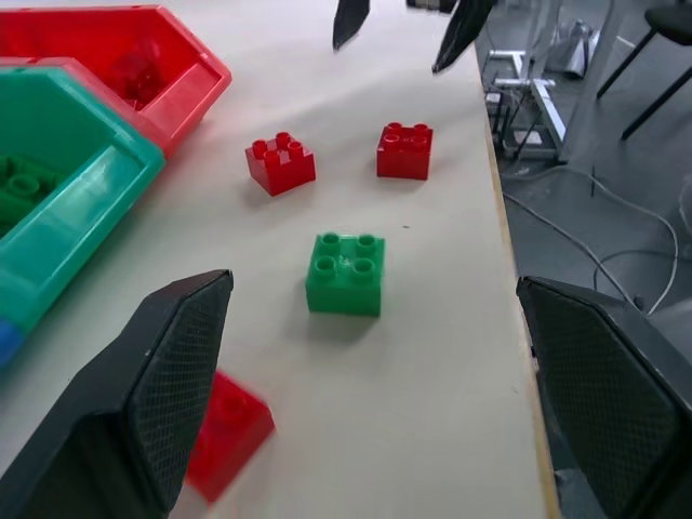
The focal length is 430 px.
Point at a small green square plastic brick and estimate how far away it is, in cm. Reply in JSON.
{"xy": [347, 264], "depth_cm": 18.9}
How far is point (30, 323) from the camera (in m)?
0.158
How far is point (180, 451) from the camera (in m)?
0.070
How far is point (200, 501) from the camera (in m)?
0.136
